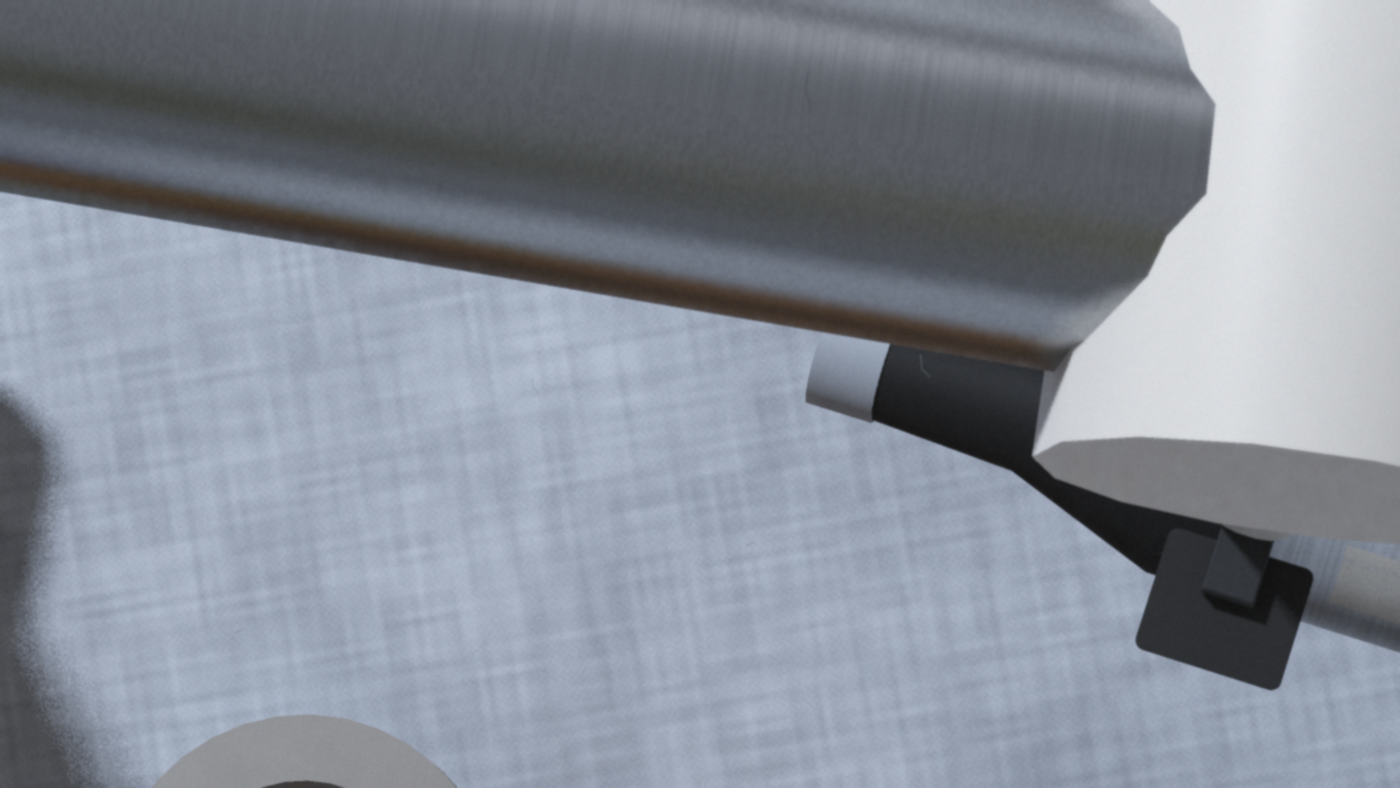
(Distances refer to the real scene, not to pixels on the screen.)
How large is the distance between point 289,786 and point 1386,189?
23.91 inches

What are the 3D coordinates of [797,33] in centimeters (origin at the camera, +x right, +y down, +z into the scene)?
(1.7, -6.1, 73.3)

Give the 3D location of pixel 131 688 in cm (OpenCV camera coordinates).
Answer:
(-16.9, 8.8, 128.4)

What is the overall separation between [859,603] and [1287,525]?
0.483m

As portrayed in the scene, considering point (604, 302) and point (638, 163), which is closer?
point (638, 163)

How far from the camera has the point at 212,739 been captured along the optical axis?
4.119ft

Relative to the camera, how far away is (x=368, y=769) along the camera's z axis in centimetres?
125.2

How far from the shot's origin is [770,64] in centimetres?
73.2

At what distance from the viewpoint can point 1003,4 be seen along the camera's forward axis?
744 millimetres

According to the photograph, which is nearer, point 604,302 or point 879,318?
point 879,318

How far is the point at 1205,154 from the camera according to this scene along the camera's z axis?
73.7cm

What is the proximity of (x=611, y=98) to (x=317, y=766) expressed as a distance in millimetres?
556

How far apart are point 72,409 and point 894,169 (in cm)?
61.0

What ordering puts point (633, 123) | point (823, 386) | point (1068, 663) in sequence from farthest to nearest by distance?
point (1068, 663), point (823, 386), point (633, 123)

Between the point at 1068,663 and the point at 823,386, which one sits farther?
the point at 1068,663

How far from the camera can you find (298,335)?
1.300m

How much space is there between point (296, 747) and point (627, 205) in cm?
54.6

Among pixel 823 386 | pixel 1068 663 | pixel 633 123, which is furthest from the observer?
pixel 1068 663

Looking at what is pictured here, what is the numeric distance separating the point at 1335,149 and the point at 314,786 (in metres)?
0.607

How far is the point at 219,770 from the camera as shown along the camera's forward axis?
49.37 inches

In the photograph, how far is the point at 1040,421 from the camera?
0.767m

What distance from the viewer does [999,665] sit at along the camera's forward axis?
1.273 meters

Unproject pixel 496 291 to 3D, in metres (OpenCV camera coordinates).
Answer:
(-0.061, -0.031, 1.300)
